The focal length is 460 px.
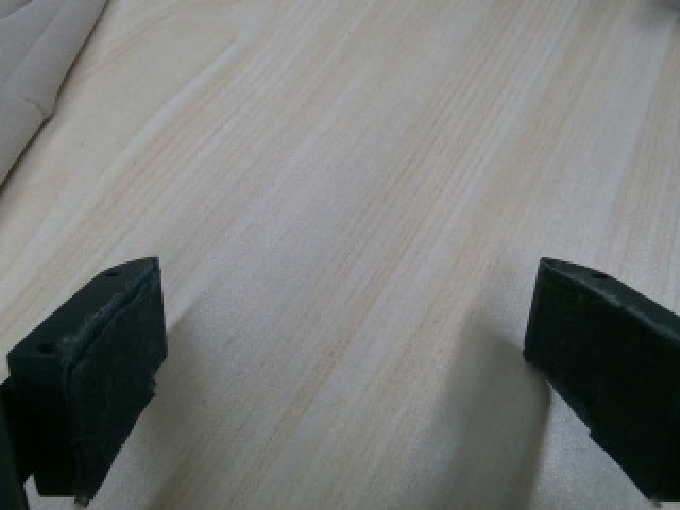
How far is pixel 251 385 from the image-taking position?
100mm

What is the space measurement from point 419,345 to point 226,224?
0.057m

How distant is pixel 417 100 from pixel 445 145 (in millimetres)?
19

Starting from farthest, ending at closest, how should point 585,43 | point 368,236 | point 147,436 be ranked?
point 585,43
point 368,236
point 147,436

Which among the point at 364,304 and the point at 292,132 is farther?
the point at 292,132

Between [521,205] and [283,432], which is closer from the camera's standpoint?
[283,432]

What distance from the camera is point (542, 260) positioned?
0.091 metres

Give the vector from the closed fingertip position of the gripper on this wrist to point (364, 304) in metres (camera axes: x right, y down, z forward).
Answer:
(0.005, 0.004, -0.003)

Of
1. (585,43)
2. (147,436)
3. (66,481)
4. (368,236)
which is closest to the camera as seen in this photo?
(66,481)

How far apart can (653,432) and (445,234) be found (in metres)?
0.063

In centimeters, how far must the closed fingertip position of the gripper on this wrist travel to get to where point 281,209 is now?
2.7

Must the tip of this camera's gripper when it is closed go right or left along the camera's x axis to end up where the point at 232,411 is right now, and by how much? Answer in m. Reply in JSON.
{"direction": "left", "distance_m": 0.024}

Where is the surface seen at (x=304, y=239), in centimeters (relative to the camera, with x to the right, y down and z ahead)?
(-0.9, -0.4, 11.8)

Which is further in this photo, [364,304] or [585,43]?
[585,43]

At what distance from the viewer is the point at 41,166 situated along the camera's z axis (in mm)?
123

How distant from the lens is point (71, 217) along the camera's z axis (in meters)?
0.116

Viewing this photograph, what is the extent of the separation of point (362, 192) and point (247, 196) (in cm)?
3.1

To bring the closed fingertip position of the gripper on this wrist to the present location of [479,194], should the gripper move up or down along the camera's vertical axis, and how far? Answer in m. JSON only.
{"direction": "up", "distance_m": 0.024}

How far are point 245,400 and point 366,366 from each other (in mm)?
28

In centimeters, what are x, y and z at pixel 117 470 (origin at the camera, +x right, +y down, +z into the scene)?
(-4.5, 4.4, 9.0)

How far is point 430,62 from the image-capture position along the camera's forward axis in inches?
6.00

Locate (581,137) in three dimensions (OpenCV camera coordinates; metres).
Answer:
(0.070, -0.035, 0.140)

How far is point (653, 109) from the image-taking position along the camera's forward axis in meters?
0.147

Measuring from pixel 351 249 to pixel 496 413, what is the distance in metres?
0.049

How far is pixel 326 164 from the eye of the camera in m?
0.130

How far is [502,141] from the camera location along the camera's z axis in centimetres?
13.8

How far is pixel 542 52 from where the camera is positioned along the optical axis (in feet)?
0.516
